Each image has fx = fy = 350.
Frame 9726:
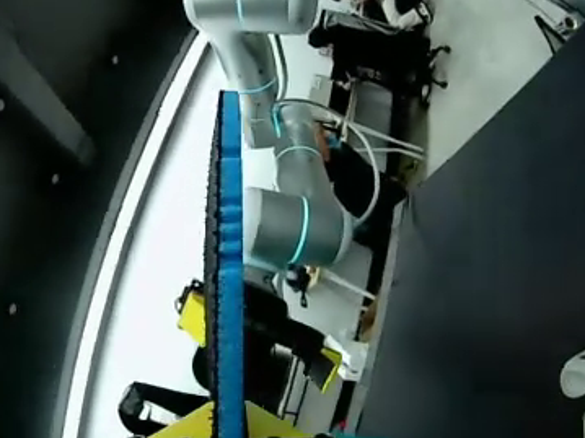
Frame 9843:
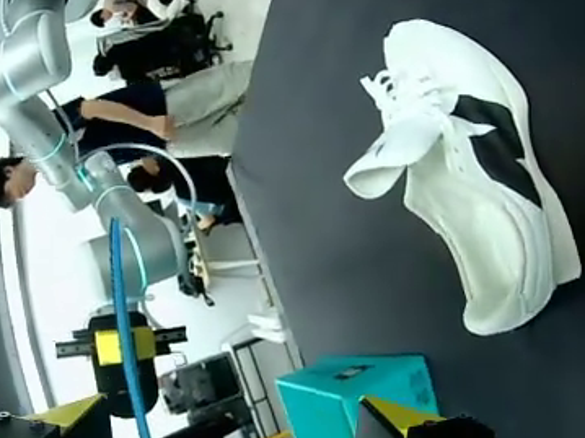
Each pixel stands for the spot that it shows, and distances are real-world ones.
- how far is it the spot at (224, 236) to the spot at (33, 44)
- roughly 298 centimeters
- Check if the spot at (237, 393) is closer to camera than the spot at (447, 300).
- no
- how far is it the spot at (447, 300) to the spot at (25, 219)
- roughly 384 centimeters
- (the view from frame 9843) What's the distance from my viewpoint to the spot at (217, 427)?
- roughly 199 centimeters
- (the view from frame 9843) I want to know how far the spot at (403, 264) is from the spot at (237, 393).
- roughly 247 centimeters
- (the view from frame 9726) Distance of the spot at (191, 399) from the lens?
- roughly 199 centimeters
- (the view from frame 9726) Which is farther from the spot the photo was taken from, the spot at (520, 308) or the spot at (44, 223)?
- the spot at (44, 223)
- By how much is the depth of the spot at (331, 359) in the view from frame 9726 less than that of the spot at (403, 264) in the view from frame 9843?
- 23 centimeters
